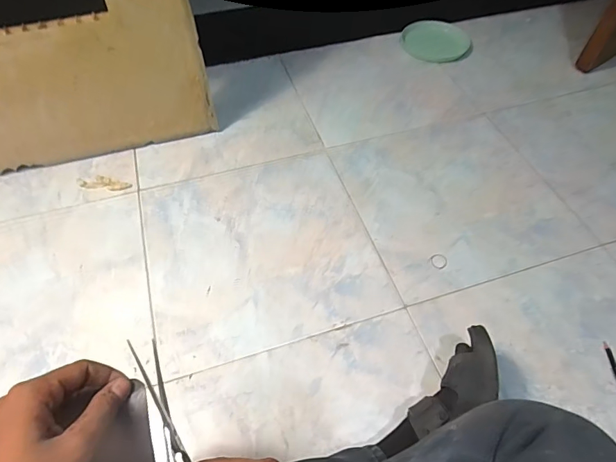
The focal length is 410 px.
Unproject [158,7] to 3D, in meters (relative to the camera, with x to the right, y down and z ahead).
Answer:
(-0.257, -0.385, 0.709)

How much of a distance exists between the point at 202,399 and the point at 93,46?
615mm

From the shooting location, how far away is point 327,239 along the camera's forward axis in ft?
2.475

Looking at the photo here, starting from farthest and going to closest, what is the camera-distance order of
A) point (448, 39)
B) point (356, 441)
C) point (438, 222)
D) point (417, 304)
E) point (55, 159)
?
point (448, 39)
point (55, 159)
point (438, 222)
point (417, 304)
point (356, 441)

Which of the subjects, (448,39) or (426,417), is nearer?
(426,417)

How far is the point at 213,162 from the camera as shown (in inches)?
33.96

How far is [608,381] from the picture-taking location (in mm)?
615

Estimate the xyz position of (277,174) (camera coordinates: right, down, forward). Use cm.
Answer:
(-6.3, -11.5, 84.2)

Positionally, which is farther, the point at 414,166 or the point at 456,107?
the point at 456,107

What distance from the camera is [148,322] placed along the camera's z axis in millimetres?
659

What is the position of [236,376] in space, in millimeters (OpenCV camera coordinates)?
(-105, 214, 608)

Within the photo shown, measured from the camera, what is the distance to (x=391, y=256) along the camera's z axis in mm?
734

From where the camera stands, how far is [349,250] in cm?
74.2

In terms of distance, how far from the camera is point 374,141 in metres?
0.891

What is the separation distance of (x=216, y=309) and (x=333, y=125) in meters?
0.493

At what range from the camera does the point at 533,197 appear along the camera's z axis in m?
0.805

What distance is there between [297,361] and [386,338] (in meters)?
0.142

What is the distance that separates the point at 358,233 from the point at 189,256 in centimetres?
30.9

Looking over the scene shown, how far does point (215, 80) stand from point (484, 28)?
0.744 m

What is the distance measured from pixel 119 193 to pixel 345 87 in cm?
57.7

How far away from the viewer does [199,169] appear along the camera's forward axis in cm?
85.2

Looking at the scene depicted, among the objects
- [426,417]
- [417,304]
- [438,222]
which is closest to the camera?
[426,417]

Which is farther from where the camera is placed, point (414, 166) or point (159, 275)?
point (414, 166)
